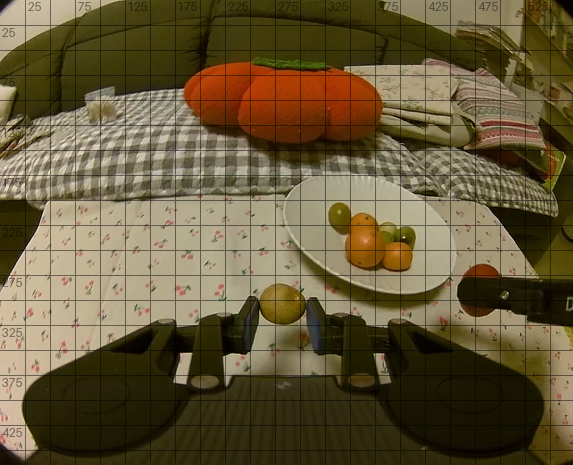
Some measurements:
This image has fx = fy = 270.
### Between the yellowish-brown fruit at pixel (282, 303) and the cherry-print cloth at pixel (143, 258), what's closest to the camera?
the yellowish-brown fruit

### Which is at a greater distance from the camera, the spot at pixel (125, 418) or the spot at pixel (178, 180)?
the spot at pixel (178, 180)

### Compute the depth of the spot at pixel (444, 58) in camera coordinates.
71.2 centimetres

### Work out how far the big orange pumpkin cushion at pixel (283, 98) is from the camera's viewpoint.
32.7 centimetres

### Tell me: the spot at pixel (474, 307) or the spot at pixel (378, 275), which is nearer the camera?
the spot at pixel (474, 307)

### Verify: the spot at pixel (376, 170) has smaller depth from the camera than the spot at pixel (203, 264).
no

